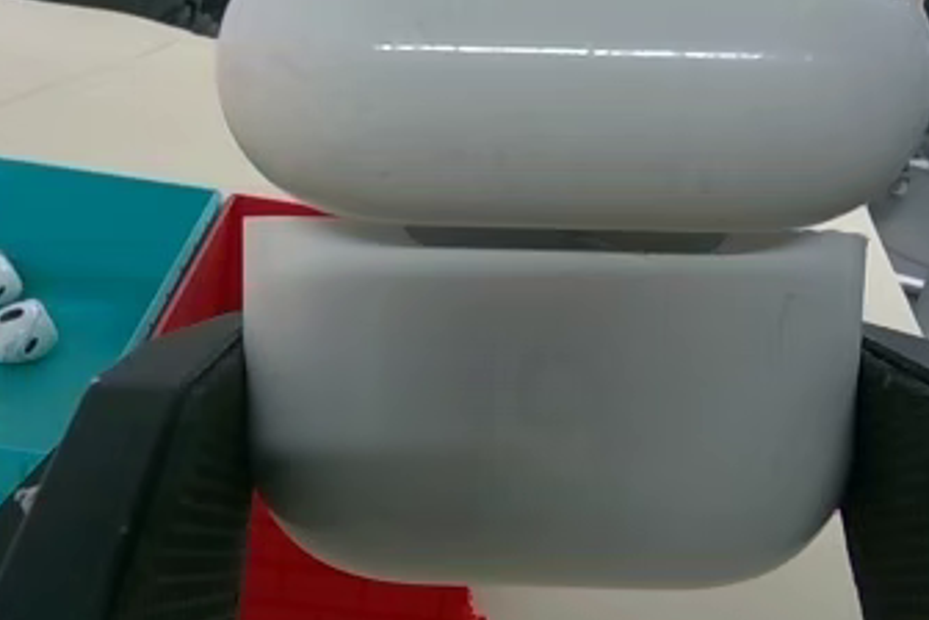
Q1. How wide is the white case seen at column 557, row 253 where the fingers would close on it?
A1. About 2.7 centimetres

